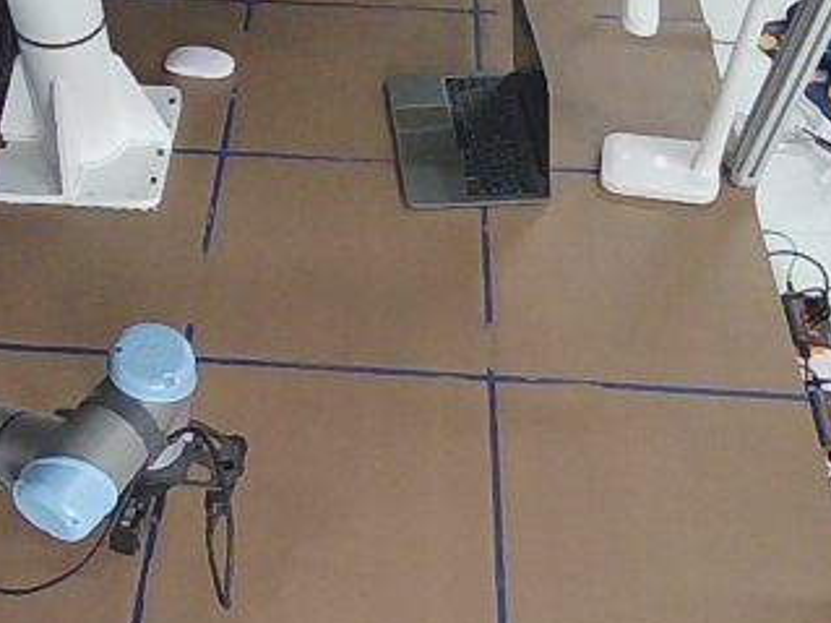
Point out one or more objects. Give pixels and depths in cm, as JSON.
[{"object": "grey open laptop", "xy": [485, 136], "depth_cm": 149.5}, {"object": "white desk lamp", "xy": [642, 168], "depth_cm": 143.4}]
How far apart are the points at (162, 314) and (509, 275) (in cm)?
48.0
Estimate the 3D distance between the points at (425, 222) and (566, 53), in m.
0.481
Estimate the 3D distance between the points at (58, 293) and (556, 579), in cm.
75.0
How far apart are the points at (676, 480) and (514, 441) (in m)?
0.195
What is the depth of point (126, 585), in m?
1.074
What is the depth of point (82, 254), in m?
1.354
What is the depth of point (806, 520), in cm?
111.8
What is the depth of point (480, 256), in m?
1.359
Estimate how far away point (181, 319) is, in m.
1.294
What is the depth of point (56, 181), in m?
1.416
